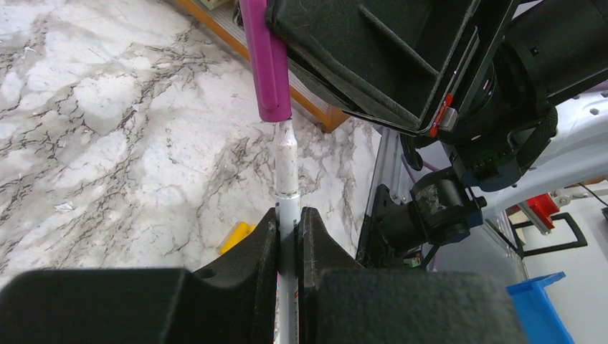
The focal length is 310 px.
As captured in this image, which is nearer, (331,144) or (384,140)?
(331,144)

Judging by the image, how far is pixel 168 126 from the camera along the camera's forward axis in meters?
0.322

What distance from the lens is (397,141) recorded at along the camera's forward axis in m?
0.700

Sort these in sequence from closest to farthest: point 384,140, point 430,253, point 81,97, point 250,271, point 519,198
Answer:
point 250,271 < point 81,97 < point 519,198 < point 430,253 < point 384,140

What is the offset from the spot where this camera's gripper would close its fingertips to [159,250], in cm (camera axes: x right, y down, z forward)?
(-11.5, 4.3, 10.7)

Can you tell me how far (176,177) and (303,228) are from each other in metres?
0.226

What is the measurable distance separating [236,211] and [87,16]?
0.257m

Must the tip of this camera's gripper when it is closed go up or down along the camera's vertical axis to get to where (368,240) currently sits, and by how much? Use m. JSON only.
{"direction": "down", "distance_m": 0.075}

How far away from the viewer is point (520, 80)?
202 millimetres

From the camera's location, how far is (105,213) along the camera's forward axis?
242 millimetres

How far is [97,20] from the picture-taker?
329 millimetres

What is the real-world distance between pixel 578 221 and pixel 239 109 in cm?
270.1

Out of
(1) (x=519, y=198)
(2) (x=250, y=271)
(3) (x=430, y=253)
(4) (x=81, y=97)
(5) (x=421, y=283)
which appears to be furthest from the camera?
(3) (x=430, y=253)

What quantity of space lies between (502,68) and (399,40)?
0.136 m

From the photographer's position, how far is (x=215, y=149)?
34.8 centimetres

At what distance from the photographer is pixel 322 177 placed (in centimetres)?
45.2

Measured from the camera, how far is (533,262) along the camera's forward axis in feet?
7.058

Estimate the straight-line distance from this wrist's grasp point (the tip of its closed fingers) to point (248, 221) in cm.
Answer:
19.1

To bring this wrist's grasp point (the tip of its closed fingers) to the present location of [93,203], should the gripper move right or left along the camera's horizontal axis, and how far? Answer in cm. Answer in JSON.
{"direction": "left", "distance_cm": 15.9}

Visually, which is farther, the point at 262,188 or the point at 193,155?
the point at 262,188

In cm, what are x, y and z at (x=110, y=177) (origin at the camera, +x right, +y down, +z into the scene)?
(-16.5, 0.1, 25.8)

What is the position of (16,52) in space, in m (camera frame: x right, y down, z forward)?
(-0.244, -0.103, 0.259)

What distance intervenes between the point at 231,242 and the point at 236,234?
0.010 meters

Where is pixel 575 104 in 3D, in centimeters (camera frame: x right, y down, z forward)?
(21.9, -5.8, 25.1)

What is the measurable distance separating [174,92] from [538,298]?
2.018 feet

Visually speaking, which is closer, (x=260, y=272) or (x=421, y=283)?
(x=421, y=283)

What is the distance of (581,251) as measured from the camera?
2.047 meters
